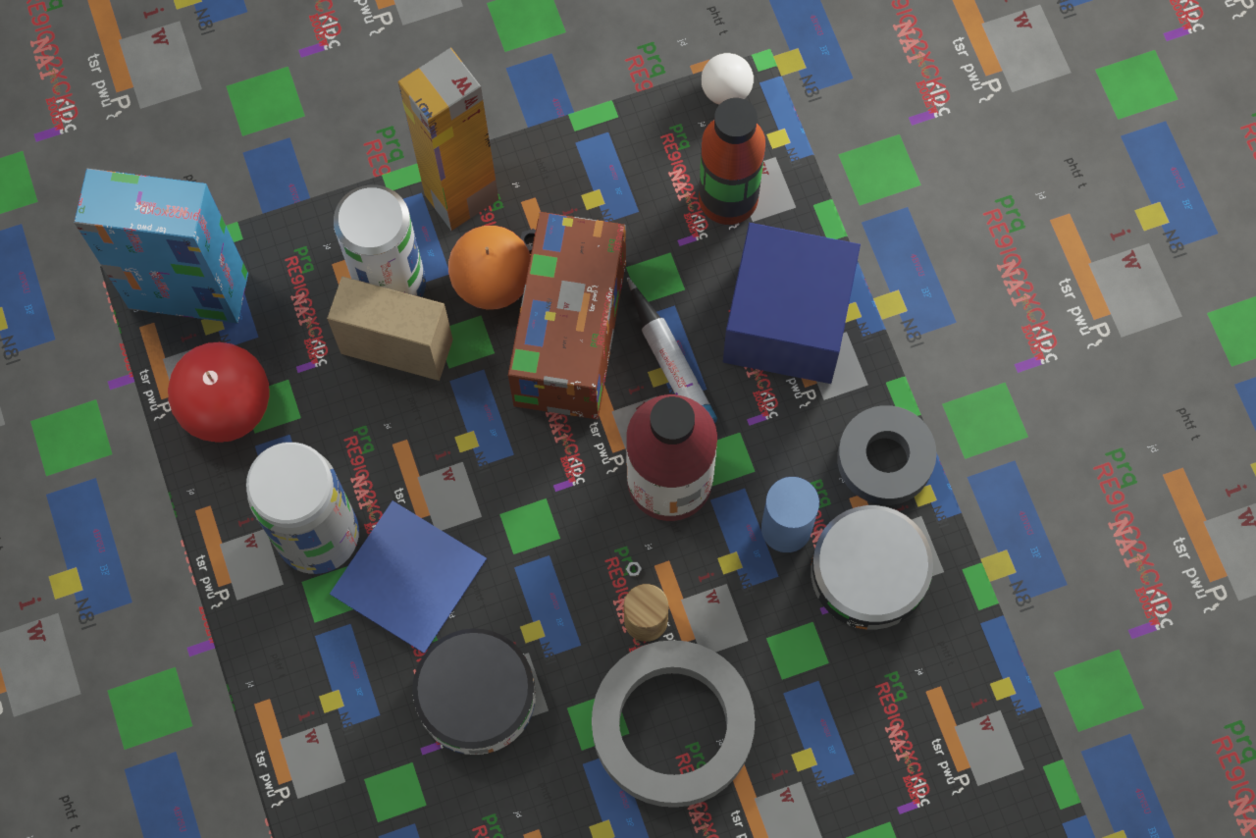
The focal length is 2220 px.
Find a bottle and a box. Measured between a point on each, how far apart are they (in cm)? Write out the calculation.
Bottle: pixel (731, 163), depth: about 159.0 cm
Box: pixel (449, 137), depth: about 154.9 cm
Gap across the image: about 19.8 cm
Depth gap = 159.0 - 154.9 = 4.1 cm
Total distance = sqrt(gap across the image^2 + depth gap^2) = sqrt(19.8^2 + 4.1^2) = 20.2 cm
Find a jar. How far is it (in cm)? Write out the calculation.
Location: (302, 507)
Edges: (263, 527), (341, 488)
Span in the image = sqrt((341 - 263)^2 + (527 - 488)^2) = 87 px
Physical span: about 5.8 cm
Distance = focal length * physical span / span in the image = 2220 * 5.8 / 87 = 148.0 cm
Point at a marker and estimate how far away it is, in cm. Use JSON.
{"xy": [668, 351], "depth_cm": 164.2}
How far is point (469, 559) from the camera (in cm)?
161.3
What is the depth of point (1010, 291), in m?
2.54
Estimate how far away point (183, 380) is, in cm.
159.2
